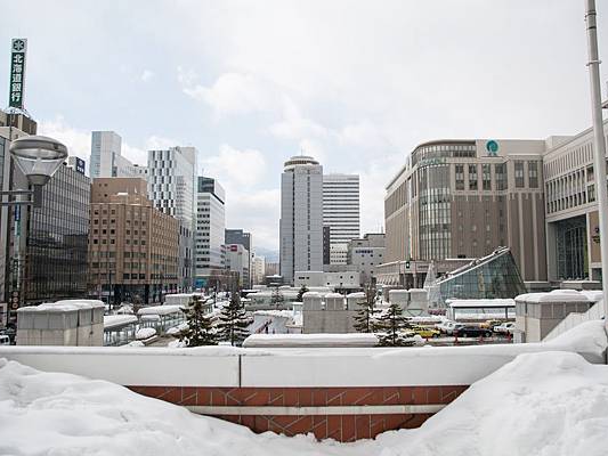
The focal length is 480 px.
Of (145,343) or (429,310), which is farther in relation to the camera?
(429,310)

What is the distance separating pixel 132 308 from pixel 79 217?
16.3 metres

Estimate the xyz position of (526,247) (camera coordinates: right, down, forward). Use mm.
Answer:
(36762, 3302, 78366)

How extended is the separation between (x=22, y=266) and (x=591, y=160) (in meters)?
71.5

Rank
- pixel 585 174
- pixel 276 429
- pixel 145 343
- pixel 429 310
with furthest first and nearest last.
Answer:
pixel 585 174
pixel 429 310
pixel 145 343
pixel 276 429

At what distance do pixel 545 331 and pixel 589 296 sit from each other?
249cm

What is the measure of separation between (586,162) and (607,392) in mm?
71215

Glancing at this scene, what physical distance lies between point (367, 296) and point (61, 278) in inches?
1654

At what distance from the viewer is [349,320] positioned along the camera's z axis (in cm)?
3041

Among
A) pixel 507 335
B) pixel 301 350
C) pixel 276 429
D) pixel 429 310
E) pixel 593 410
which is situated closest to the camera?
pixel 593 410

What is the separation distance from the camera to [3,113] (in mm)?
51776

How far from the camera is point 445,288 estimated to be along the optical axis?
183ft

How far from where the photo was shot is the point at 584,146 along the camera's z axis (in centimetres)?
6636

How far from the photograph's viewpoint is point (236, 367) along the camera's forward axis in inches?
257

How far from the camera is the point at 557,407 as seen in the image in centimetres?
498

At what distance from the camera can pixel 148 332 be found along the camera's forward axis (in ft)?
100

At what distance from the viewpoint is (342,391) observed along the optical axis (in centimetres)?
653

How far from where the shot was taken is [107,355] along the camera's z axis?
664cm

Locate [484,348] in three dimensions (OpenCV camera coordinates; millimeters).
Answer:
(2584, 1725, 6799)

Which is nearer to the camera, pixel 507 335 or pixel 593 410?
pixel 593 410

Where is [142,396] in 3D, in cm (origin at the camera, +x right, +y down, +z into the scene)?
(-210, 218, 616)

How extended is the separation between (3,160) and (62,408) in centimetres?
4636
